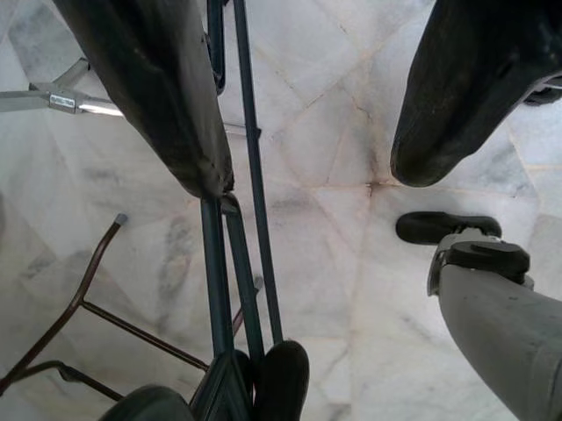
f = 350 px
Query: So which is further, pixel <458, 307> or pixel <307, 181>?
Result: Pixel <307, 181>
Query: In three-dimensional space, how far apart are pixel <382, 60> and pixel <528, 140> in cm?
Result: 29.8 cm
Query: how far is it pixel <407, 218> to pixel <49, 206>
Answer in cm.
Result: 92.8 cm
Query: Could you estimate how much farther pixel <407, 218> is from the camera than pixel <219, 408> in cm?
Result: 58.1 cm
